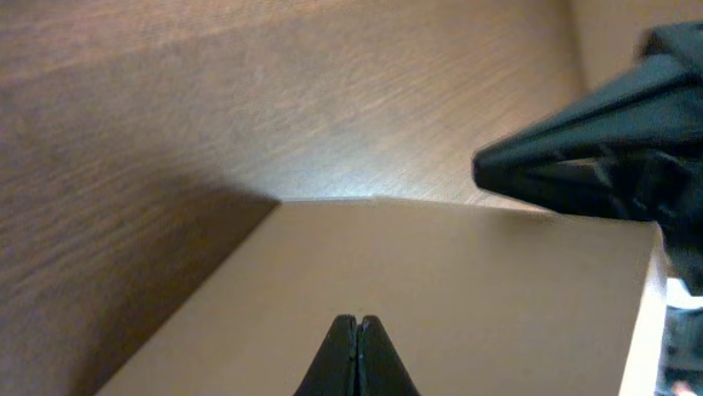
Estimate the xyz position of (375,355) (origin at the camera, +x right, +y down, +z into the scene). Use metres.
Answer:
(0.004, 0.029, 0.071)

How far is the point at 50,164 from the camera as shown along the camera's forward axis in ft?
0.70

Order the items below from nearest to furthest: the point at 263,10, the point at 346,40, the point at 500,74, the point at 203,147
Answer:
the point at 203,147, the point at 263,10, the point at 346,40, the point at 500,74

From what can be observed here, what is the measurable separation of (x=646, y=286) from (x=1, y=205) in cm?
28.2

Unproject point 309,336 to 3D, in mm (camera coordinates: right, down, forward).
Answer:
(-19, 61, 175)

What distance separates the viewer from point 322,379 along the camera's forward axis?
2.50 inches

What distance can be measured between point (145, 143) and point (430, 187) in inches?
11.00

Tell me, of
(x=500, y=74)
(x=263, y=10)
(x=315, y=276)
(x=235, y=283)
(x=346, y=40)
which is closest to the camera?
(x=315, y=276)

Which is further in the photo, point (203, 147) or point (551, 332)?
point (203, 147)

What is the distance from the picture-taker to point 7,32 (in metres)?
0.20

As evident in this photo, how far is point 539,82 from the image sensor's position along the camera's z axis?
24.12 inches

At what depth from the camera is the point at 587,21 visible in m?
0.71

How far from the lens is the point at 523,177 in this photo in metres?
0.16

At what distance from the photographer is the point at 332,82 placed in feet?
1.12

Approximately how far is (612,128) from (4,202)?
0.28 metres

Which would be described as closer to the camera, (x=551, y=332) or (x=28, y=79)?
(x=551, y=332)

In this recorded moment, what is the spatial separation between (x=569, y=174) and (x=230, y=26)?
0.24m

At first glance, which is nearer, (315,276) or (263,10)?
(315,276)

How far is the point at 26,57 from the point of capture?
209mm

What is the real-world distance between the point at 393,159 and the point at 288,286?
0.21 meters

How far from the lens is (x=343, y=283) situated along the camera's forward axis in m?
0.19

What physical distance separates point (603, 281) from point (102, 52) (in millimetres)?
275

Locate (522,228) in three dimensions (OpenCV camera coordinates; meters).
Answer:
(0.071, 0.013, 0.162)
